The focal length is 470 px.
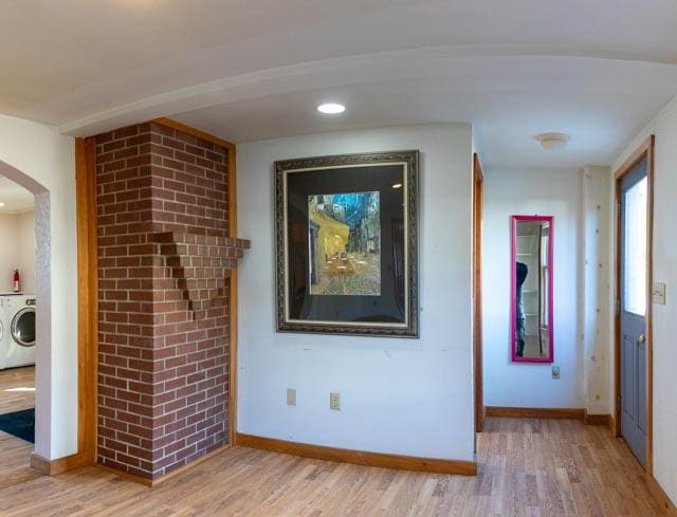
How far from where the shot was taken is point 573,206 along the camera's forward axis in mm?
3971

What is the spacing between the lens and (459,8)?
1.57 metres

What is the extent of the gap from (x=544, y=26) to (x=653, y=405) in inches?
84.5

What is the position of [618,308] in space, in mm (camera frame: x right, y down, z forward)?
(2086, 371, 3533)

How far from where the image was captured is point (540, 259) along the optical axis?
400 centimetres

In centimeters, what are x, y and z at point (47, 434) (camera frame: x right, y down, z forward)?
(-175, 105, 284)

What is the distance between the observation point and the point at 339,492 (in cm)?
261

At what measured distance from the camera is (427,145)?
9.41ft

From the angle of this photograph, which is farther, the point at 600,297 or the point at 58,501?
the point at 600,297

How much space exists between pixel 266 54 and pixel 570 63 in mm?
1240

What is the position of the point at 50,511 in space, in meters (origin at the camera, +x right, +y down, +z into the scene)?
(-1.47, 1.29, 2.42)

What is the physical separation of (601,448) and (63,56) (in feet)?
12.7

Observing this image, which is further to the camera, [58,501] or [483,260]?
[483,260]

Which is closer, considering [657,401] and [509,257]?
[657,401]

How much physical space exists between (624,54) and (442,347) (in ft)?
5.65

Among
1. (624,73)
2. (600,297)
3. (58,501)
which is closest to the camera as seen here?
(624,73)

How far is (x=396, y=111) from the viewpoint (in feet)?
8.54

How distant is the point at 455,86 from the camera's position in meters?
2.21

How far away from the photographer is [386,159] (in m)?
2.92

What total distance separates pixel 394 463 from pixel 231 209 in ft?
6.45

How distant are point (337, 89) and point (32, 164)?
189 cm

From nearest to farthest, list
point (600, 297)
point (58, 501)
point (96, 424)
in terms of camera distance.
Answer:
point (58, 501), point (96, 424), point (600, 297)

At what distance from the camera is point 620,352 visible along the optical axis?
3.48 metres
